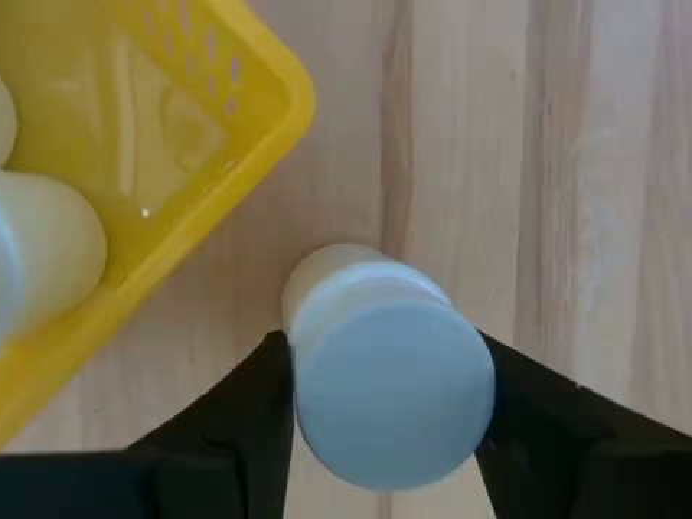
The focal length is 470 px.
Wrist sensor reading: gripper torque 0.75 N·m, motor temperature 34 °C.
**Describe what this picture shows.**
A gripper with black fingers holds a white bottle with a round, flat lid above a wooden surface, next to a yellow plastic basket with more white containers in it.

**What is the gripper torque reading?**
0.75 N·m

**How far is the cap at (303, 389) to the point at (485, 467) (cm)? Leave out the unit.**
4.0

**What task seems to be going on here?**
The gripper seems to be moving a white bottle into or out of the yellow basket.

**i need the depth for the basket at (173, 131)
Measure in cm. Leave out the unit.**
13.9

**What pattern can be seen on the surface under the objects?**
It has a light wood grain with darker streaks running along it.

**Does the camera see the point at (485, 467) from a shorter distance than the point at (114, 77)? True or false?**
true

**As seen in the photo, which lies farther from the camera: the point at (170, 371) or the cap at (303, 389)?**
point at (170, 371)

